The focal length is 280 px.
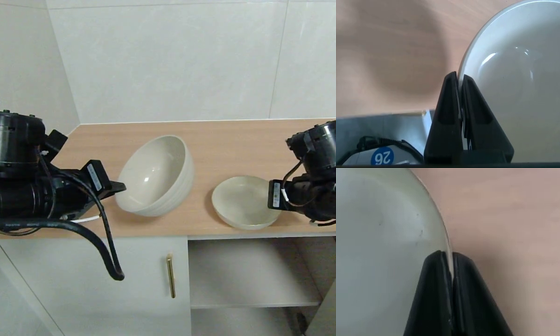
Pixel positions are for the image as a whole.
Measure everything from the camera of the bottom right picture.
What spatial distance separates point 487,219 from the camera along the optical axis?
6.64 inches

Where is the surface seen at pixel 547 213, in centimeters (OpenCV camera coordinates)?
(5.8, -2.2, 16.6)

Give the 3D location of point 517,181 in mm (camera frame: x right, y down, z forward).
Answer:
(42, -43, 174)

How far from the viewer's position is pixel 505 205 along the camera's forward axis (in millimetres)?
170

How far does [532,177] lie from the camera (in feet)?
0.572

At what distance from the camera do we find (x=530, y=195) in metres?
0.171

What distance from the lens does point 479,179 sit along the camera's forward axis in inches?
6.98

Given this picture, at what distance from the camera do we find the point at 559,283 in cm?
15.6

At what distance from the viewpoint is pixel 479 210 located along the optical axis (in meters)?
0.171

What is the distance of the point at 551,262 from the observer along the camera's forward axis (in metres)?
0.157

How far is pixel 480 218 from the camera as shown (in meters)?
0.169

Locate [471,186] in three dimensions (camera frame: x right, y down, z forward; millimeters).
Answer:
(14, -40, 176)
